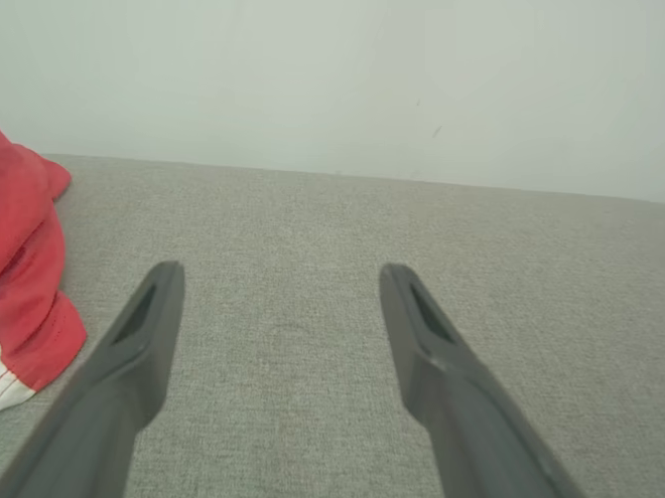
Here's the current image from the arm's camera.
The spot at (x=343, y=244) sits 34.7 centimetres from the camera.
The estimated depth of the spot at (x=380, y=117) from the camera is 66.0 centimetres.
Of the spot at (x=286, y=448) and the spot at (x=302, y=320), nearest the camera position is the spot at (x=286, y=448).
Measured from the camera, the spot at (x=571, y=428) is 24.5 centimetres away.
